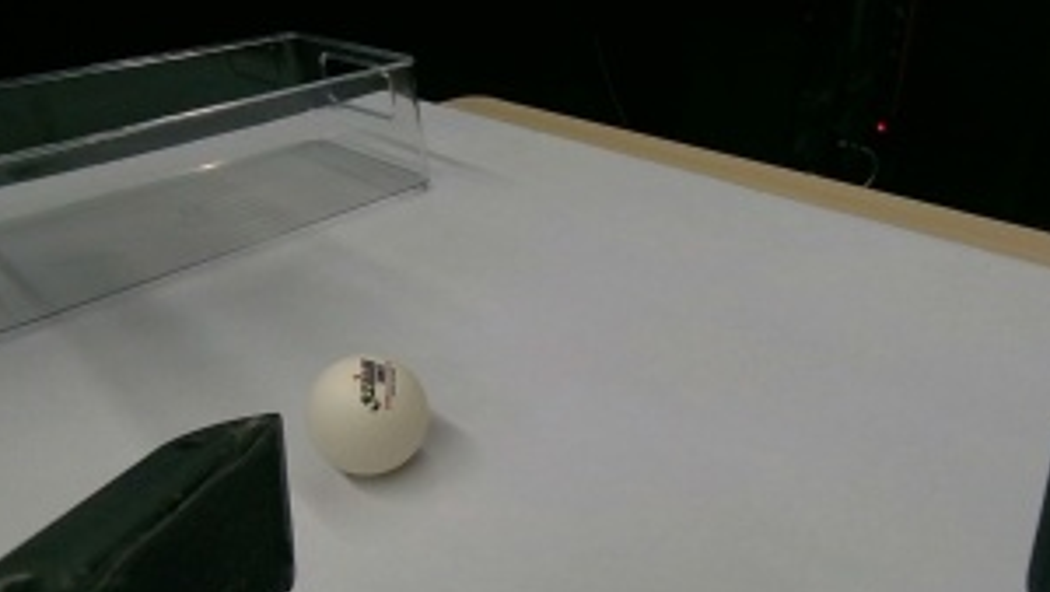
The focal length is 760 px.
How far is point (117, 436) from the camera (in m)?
0.286
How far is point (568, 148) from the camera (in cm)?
54.6
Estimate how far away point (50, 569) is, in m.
0.057
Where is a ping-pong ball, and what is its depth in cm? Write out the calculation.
Pixel: (369, 408)
Opposite edges: (309, 415), (428, 415)
Size in pixels = 428 - 309 = 119 px
Actual size ≈ 3.7 cm
Depth = focal length · actual size / size in pixels = 760 · 3.7 / 119 = 23.6 cm
